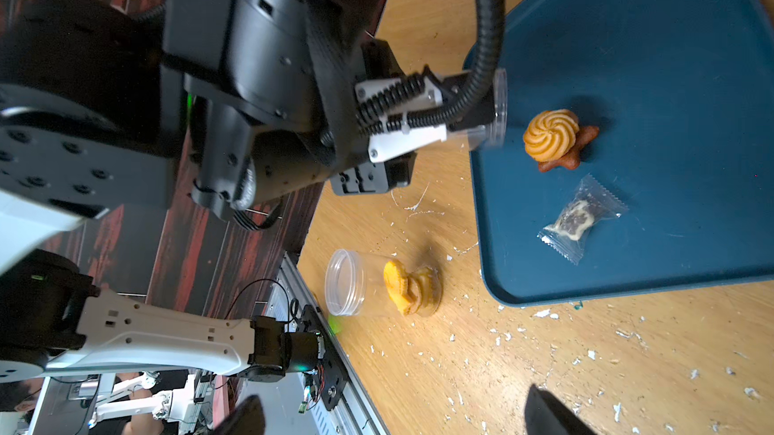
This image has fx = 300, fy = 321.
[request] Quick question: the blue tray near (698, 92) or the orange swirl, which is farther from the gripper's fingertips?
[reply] the blue tray
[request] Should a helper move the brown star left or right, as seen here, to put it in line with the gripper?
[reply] left
